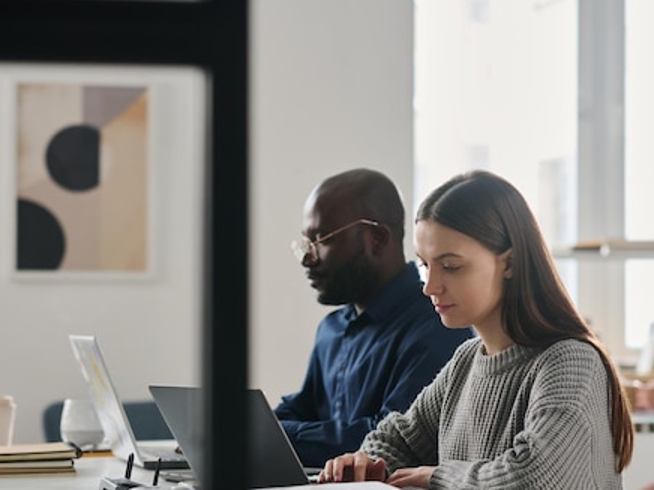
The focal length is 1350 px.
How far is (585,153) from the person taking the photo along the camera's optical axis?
576cm

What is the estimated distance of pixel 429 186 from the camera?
18.6ft

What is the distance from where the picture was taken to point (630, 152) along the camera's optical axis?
5.75 meters

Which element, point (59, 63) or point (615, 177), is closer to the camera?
point (59, 63)

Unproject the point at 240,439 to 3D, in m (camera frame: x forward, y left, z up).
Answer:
(0.52, 0.03, -0.08)

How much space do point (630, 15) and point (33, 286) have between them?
2736mm

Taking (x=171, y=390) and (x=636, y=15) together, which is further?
(x=636, y=15)

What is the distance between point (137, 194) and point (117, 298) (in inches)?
16.0

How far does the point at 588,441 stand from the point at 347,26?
3.46 meters

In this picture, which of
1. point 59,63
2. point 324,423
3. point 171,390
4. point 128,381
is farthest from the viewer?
point 128,381

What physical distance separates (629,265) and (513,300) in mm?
3485

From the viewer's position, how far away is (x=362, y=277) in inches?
130

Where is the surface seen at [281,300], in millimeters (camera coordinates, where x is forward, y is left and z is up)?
(5284, 179, -217)

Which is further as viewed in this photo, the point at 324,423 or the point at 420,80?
the point at 420,80

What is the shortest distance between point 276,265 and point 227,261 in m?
4.77

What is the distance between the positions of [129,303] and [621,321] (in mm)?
2101

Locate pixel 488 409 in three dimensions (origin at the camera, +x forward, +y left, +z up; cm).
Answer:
(239, -29, -29)

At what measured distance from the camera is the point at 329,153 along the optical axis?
5.34 metres

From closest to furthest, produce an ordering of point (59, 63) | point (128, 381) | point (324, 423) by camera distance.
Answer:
point (59, 63) → point (324, 423) → point (128, 381)

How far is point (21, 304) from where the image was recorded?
501cm

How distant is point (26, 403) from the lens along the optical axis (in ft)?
16.4

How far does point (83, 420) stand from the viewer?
333 cm

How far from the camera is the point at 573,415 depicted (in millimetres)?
2143
